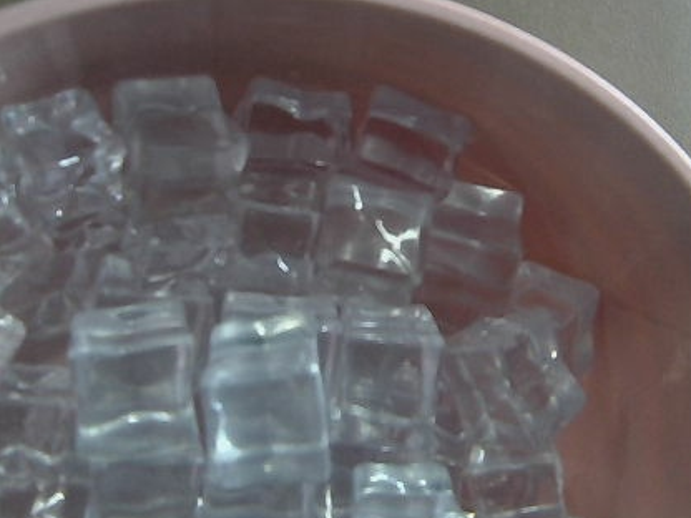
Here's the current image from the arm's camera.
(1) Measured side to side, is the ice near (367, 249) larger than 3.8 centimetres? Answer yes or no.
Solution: No
